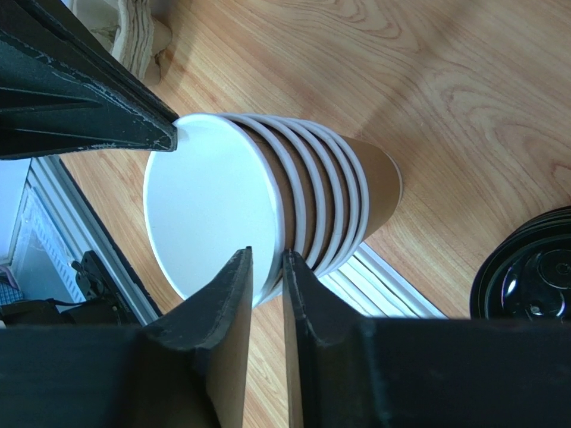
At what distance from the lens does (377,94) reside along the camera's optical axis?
0.273m

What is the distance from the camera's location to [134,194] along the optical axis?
0.460 m

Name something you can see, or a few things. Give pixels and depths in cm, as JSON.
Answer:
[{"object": "top cup", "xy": [200, 201], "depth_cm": 18.9}]

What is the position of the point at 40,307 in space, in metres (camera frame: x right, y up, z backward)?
(-0.280, -0.107, -0.422)

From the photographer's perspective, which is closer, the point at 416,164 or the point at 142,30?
the point at 416,164

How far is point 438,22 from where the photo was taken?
9.65 inches

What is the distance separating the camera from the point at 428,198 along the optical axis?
0.866 feet

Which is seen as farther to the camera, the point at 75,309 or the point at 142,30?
the point at 75,309

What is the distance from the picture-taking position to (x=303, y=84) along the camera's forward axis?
0.306 metres

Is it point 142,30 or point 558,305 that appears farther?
point 142,30

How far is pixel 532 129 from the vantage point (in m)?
0.226

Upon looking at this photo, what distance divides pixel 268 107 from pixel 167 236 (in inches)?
7.04

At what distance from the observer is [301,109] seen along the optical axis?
31.1 cm

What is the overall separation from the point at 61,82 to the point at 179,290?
10.1 cm

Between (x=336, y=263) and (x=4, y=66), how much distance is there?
16.0 centimetres

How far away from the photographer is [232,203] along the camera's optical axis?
0.186 meters

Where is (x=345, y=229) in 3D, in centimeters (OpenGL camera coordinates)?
(2.8, -0.7, -18.0)

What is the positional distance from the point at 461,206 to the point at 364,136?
0.270 feet
